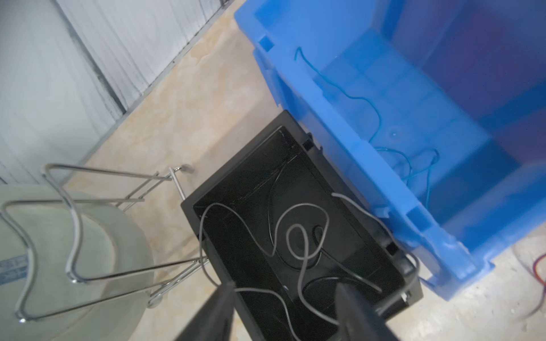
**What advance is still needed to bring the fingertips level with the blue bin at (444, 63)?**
The approach depth from the fingertips to the blue bin at (444, 63) is about 13.7 centimetres.

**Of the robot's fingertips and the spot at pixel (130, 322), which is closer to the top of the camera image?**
The robot's fingertips are nearer the top of the camera image than the spot at pixel (130, 322).

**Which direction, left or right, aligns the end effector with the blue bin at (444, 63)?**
Compared with the jaws, the blue bin at (444, 63) is off to the right.

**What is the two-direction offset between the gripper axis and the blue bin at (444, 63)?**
To center the blue bin at (444, 63) on the tool axis, the gripper moves 14.9 centimetres to the right and 9.9 centimetres up.

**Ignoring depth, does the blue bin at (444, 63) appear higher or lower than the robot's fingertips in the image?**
In the image, the blue bin at (444, 63) appears higher than the robot's fingertips.

